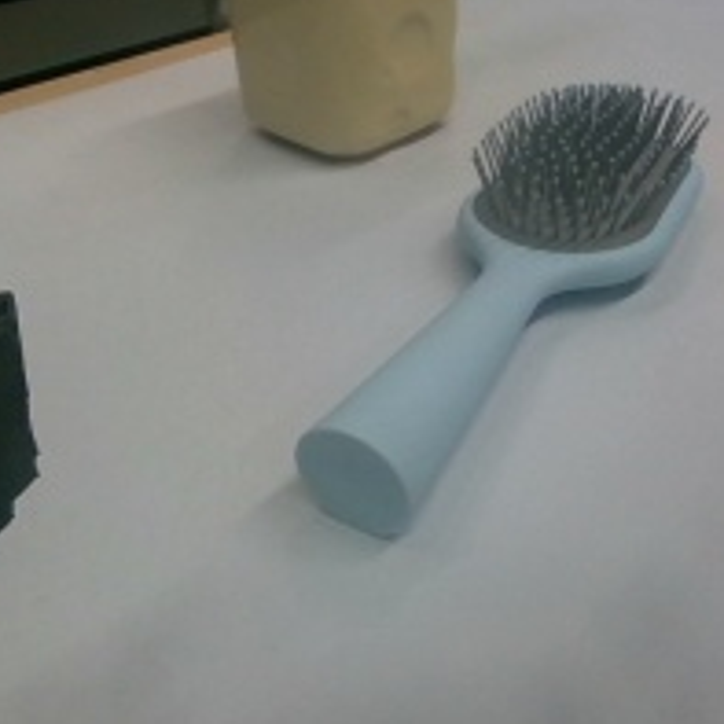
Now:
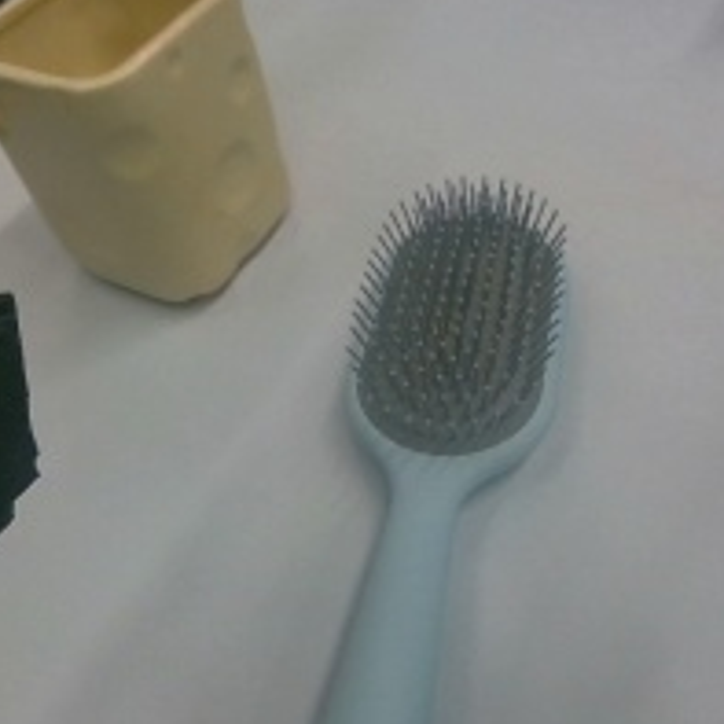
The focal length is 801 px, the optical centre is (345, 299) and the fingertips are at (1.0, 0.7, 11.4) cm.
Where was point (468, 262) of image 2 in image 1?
[604, 122]
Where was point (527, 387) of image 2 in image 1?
[636, 218]
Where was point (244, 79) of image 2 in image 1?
out of view
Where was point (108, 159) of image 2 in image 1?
out of view
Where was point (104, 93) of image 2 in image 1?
out of view
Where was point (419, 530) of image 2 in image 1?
[490, 299]
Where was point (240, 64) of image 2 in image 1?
out of view
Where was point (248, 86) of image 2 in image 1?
out of view
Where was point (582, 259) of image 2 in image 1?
out of view
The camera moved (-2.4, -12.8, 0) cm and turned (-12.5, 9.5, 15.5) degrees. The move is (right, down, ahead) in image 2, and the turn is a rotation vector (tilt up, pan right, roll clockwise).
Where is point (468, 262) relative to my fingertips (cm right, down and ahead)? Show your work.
In image 1: (604, 122)
Lens distortion: small
Without the rotation = (604, 122) rotated by (12.5, -9.5, -15.5) degrees = (397, -112)
Disparity in y = -112 - 262 = -374 px
Pixels from centre = -112 - 299 = -411 px
Depth = (focal length * move down - pixels from centre * move ahead) / disparity = (801 * (-12.8) - (-411) * 0) / (-374) = (-10252.8 - 0) / (-374) = -10252.8 / (-374) = 27.4 cm
Right of the camera = (x - centre x) * depth / focal length = (468 - 345) * 27.4 / 801 = 4.2 cm
Down from the camera = (y - centre y) * depth / focal length = (262 - 299) * 27.4 / 801 = -1.3 cm
Offset = (right, down, depth) - fingertips = (4.2, -1.3, 27.4) - (1.0, 0.7, 11.4) = (3.2, -2.0, 16.0) cm
Is that point where the fingertips would close? no
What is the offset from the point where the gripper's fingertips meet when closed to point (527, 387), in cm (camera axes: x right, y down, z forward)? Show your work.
In image 1: (636, 218)
Lens distortion: small
Without the rotation = (636, 218) rotated by (12.5, -9.5, -15.5) degrees = (450, -16)
Disparity in y = -16 - 387 = -403 px
Pixels from centre = -16 - 299 = -315 px
Depth = (focal length * move down - pixels from centre * move ahead) / disparity = (801 * (-12.8) - (-315) * 0) / (-403) = (-10252.8 - 0) / (-403) = -10252.8 / (-403) = 25.4 cm
Right of the camera = (x - centre x) * depth / focal length = (527 - 345) * 25.4 / 801 = 5.8 cm
Down from the camera = (y - centre y) * depth / focal length = (387 - 299) * 25.4 / 801 = 2.8 cm
Offset = (right, down, depth) - fingertips = (5.8, 2.8, 25.4) - (1.0, 0.7, 11.4) = (4.8, 2.1, 14.0) cm
Is that point where the fingertips would close? no
